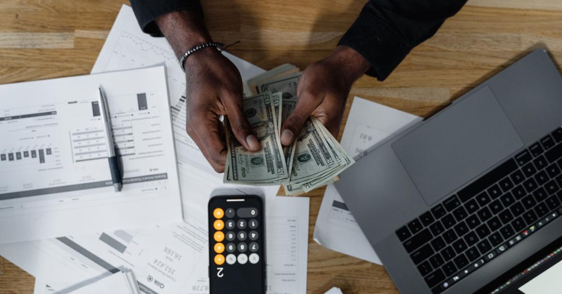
Find the distance between the black ballpoint pen and the camera.
Options: 1.266 m | 0.734 m | 0.425 m | 2.184 m

0.734 m

depth from camera for the black keyboard key seen at (x=488, y=179)
Options: 0.498 m | 0.728 m | 1.064 m

0.728 m

Please report the distance between the lens and the black beaded bracelet seen at (x=197, y=49).
Options: 0.699 m | 1.230 m

0.699 m

What is the true 3D distance from point (x=511, y=129) to the black keyboard key seen at (x=488, y=179)?
Options: 0.077 m | 0.149 m | 0.040 m

0.077 m

